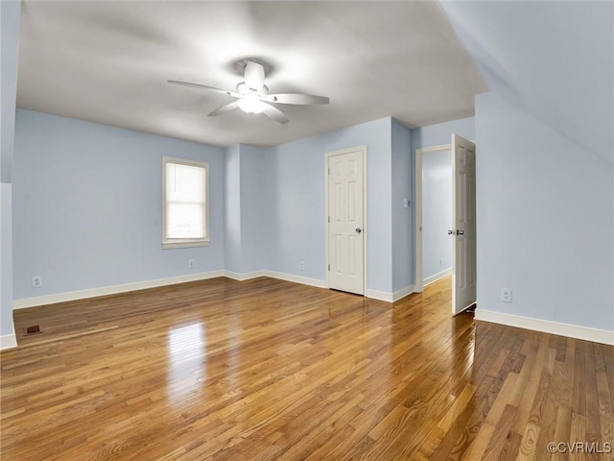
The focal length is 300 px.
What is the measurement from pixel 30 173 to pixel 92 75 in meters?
1.99

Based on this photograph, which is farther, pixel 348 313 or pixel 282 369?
pixel 348 313

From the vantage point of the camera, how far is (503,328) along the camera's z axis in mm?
3080

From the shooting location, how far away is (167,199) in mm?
5227

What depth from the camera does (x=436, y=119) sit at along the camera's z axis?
13.7ft

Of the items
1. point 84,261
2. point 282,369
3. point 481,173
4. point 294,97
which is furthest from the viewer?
point 84,261

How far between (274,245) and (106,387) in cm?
401

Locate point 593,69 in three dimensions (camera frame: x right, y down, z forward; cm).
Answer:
(123, -69, 129)

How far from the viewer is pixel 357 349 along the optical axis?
264 centimetres

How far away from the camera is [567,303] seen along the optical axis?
2883 millimetres

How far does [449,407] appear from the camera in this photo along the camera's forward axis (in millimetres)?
1793

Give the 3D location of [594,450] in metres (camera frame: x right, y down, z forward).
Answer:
(1.40, 1.07, 1.46)

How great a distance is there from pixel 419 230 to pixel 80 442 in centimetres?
442

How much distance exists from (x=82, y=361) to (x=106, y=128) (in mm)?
3548

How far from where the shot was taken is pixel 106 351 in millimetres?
2619

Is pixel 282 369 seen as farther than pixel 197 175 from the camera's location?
No

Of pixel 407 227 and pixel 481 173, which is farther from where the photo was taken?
pixel 407 227

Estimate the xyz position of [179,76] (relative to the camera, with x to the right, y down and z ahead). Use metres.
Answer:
(-1.24, -1.50, 2.91)

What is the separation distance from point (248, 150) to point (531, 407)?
211 inches

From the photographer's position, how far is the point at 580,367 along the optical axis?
2264mm

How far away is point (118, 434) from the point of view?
1.60 m

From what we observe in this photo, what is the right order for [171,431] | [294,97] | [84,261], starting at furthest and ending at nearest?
[84,261]
[294,97]
[171,431]

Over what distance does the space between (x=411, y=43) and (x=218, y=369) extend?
2965 mm
